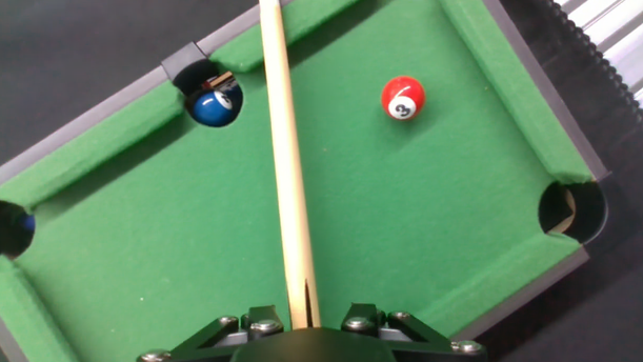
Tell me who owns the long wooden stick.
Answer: Can't tell from the photo.
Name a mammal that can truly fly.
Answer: A bat.
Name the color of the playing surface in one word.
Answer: Green
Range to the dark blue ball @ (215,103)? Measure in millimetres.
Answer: about 289 millimeters
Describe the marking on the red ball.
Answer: It has a white circle with a dark number 3 in it.
